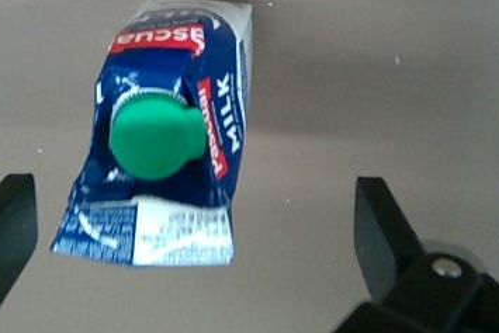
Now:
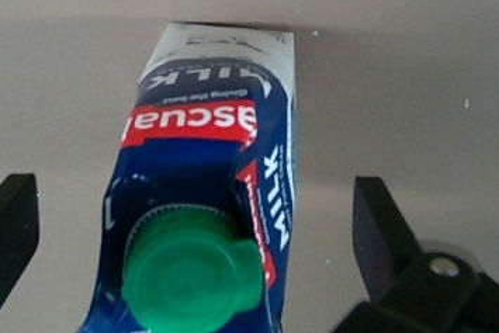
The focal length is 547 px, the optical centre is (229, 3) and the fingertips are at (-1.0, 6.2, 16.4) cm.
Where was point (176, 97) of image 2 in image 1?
[147, 26]
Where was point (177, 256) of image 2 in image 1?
[145, 118]
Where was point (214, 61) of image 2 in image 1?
[178, 9]
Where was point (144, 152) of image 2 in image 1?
[123, 56]
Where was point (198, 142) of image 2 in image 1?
[162, 50]
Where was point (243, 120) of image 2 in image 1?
[194, 36]
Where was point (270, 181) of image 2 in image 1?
[223, 100]
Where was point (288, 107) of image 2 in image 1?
[237, 46]
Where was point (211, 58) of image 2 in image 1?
[176, 8]
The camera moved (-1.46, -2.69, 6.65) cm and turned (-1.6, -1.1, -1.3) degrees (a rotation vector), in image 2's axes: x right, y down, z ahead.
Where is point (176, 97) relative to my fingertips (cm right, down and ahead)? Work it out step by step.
Match in image 1: (147, 26)
Lens distortion: small
Corrected for the turn = (147, 26) rotated by (1.6, 1.1, 1.3) degrees = (157, 9)
Parallax in y = 9 - 97 = -88 px
Pixels from centre = 9 - 3 = 6 px
Depth = (focal length * move down - pixels from centre * move ahead) / parallax = (547 * (-2.69) - 6 * 6.65) / (-88) = (-1471.43 - 39.9) / (-88) = -1511.33 / (-88) = 17.2 cm
Right of the camera = (x - centre x) * depth / focal length = (176 - 229) * 17.2 / 547 = -1.7 cm
Down from the camera = (y - centre y) * depth / focal length = (97 - 3) * 17.2 / 547 = 3.0 cm
Offset = (right, down, depth) - fingertips = (-1.7, 3.0, 17.2) - (-1.0, 6.2, 16.4) = (-0.7, -3.2, 0.8) cm
Would closing now pinch that exact spot? no
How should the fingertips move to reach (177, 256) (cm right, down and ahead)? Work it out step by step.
Match in image 1: (145, 118)
Lens distortion: small
Corrected for the turn = (145, 118) rotated by (1.6, 1.1, 1.3) degrees = (154, 100)
Parallax in y = 100 - 256 = -156 px
Pixels from centre = 100 - 3 = 97 px
Depth = (focal length * move down - pixels from centre * move ahead) / parallax = (547 * (-2.69) - 97 * 6.65) / (-156) = (-1471.43 - 645.05) / (-156) = -2116.48 / (-156) = 13.6 cm
Right of the camera = (x - centre x) * depth / focal length = (177 - 229) * 13.6 / 547 = -1.3 cm
Down from the camera = (y - centre y) * depth / focal length = (256 - 3) * 13.6 / 547 = 6.3 cm
Offset = (right, down, depth) - fingertips = (-1.3, 6.3, 13.6) - (-1.0, 6.2, 16.4) = (-0.3, 0.1, -2.8) cm
Would closing now pinch that exact spot? maybe
